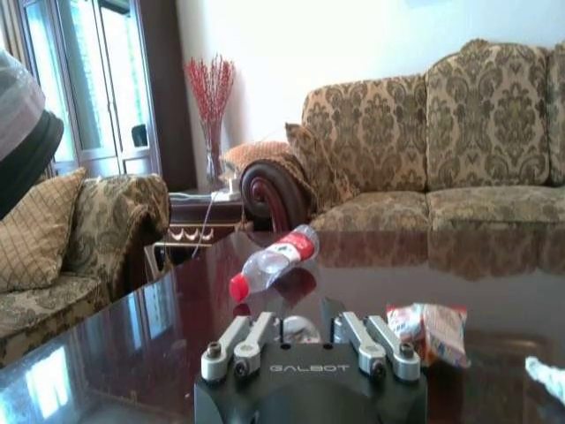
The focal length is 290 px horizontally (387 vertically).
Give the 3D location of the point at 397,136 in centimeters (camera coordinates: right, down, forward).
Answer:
(63.3, -34.2, 161.6)

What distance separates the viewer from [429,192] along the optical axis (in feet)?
5.041

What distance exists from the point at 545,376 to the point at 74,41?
10.555 ft

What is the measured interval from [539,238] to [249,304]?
59.9 cm

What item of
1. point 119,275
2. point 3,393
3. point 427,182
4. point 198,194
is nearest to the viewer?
point 3,393

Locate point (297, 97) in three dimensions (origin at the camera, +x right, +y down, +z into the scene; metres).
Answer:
(0.085, -0.672, 2.146)

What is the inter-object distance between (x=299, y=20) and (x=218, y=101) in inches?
30.16

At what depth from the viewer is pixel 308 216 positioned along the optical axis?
132.9 centimetres

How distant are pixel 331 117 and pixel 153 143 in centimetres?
139.2

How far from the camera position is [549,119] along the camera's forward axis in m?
1.356

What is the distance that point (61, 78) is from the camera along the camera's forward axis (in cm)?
249.5

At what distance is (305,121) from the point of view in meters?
1.830

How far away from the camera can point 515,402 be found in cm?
24.4

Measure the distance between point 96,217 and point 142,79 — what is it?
144.4 centimetres

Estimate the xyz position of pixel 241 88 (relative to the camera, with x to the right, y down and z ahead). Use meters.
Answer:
(-0.358, -0.779, 2.314)

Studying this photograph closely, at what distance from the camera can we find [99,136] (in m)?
2.491

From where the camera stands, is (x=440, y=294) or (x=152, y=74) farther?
(x=152, y=74)

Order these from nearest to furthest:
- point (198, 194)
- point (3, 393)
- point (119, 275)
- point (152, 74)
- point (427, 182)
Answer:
1. point (3, 393)
2. point (119, 275)
3. point (427, 182)
4. point (198, 194)
5. point (152, 74)

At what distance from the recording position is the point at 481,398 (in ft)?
0.827

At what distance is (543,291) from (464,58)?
1445 mm

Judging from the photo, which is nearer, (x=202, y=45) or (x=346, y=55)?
(x=346, y=55)

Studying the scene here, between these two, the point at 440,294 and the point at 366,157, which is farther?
the point at 366,157

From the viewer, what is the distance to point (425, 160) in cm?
156.1
